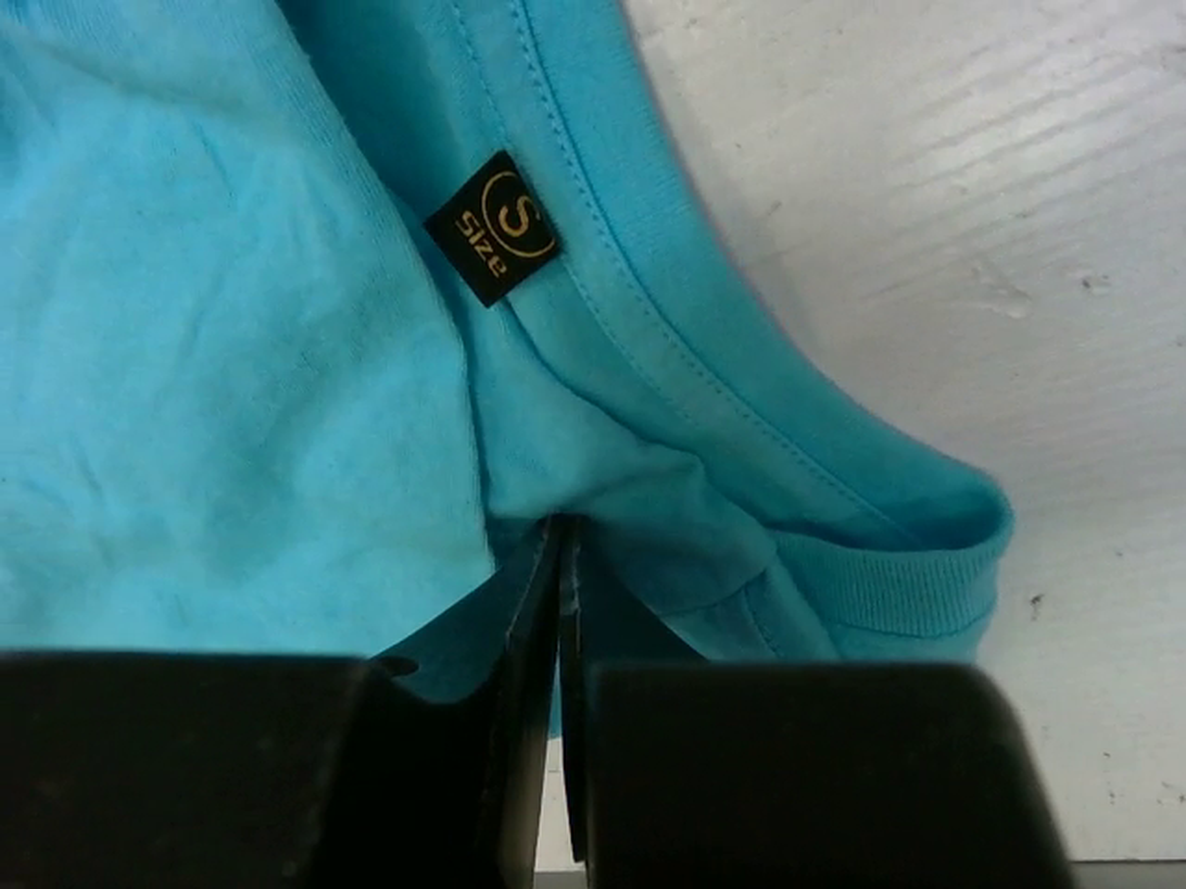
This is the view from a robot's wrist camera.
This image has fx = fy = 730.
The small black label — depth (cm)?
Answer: around 11.2 cm
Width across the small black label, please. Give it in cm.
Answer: around 1.7 cm
